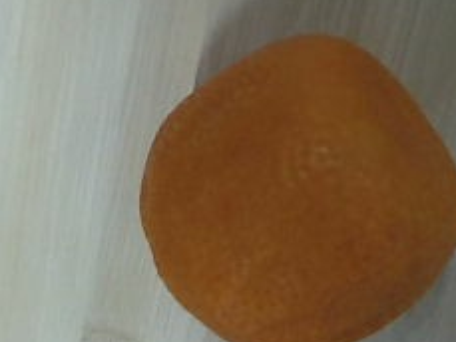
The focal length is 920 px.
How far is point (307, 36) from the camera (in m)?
0.235
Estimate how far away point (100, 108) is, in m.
0.270
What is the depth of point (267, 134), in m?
0.204
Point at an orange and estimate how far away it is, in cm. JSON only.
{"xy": [305, 199], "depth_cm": 19.6}
